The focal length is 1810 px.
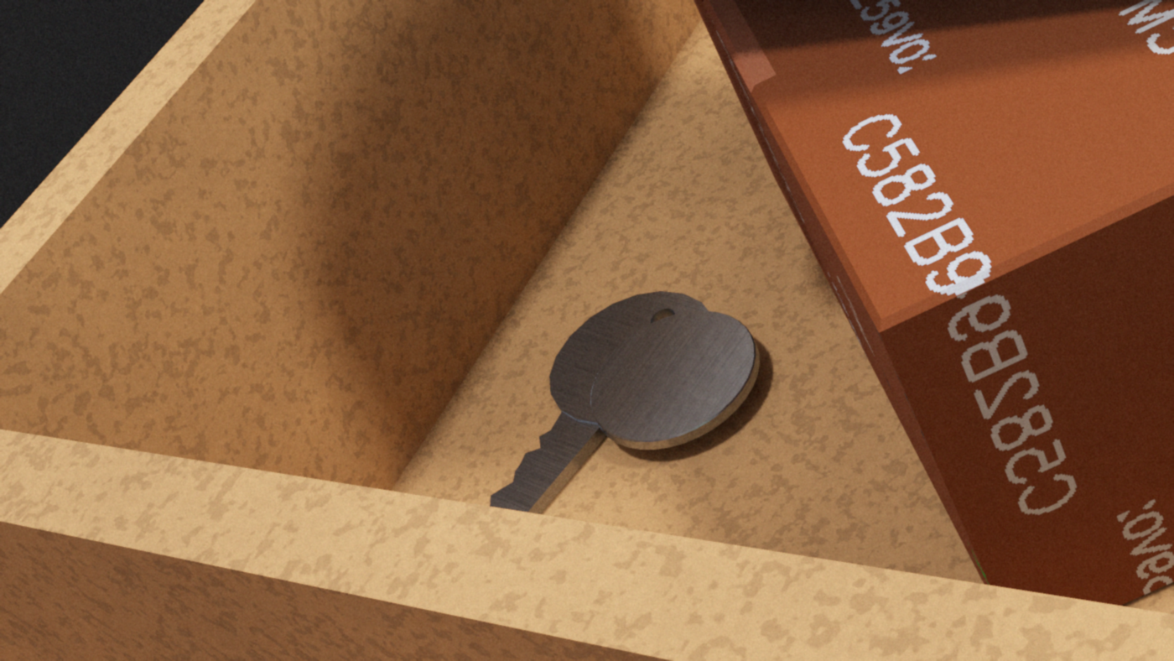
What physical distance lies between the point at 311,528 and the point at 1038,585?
0.285 ft

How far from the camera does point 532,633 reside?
0.145 metres

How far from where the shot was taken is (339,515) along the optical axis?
6.49 inches

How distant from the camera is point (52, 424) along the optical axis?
229 millimetres

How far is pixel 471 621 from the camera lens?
149 mm

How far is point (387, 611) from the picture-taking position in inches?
6.13

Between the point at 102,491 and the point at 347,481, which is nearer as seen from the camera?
the point at 102,491

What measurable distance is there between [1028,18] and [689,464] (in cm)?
8.4

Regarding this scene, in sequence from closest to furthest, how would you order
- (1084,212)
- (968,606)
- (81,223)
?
(968,606) → (1084,212) → (81,223)

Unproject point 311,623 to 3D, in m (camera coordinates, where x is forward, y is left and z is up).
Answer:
(0.167, 0.025, -0.027)

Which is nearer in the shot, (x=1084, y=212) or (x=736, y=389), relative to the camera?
(x=1084, y=212)

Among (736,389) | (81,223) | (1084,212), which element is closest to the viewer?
(1084,212)

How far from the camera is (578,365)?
10.93 inches

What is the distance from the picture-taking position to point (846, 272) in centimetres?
18.7

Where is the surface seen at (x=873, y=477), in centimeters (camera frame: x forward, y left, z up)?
(24.1, -3.8, -2.0)

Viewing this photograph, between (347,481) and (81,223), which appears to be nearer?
(81,223)

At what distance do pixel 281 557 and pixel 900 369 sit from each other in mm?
64

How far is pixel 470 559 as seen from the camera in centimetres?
15.4

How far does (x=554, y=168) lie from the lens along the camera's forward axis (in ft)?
1.009

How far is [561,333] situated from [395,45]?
0.173 feet

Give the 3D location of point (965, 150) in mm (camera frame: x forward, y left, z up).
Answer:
(192, -40, 19)

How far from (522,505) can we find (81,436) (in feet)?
0.208

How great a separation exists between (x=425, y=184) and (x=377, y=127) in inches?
0.54
